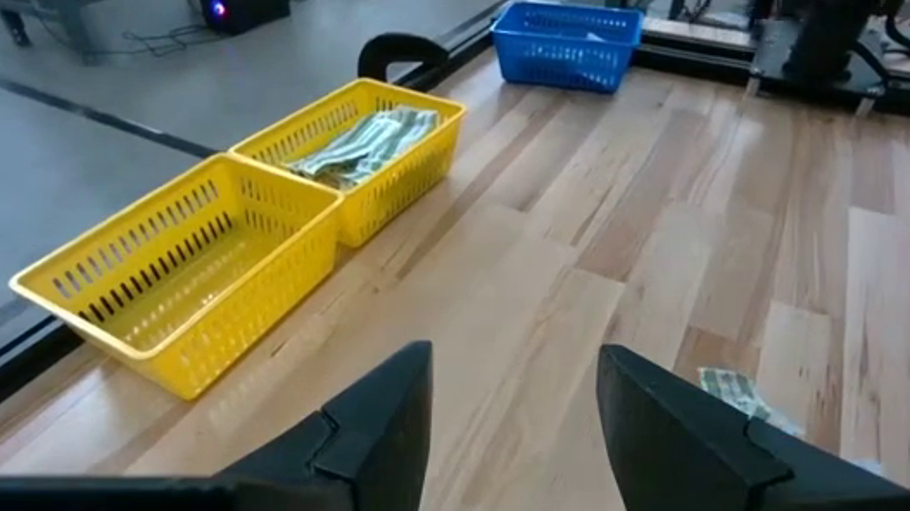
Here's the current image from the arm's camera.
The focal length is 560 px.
depth relative to the camera, the blue bin at (563, 44) vs the yellow bin at (176, 282): farther or closer?
Answer: farther
Where is the blue bin at (563, 44) vertically in the frame compared to the yellow bin at (176, 282), up or down?
Answer: up
Does the blue bin at (563, 44) stay within the width that fits between gripper fingers opened to 2.5 in?
Answer: no
If the yellow bin at (176, 282) stays put, which way does the blue bin at (563, 44) go to reach it, right or left?
Answer: left
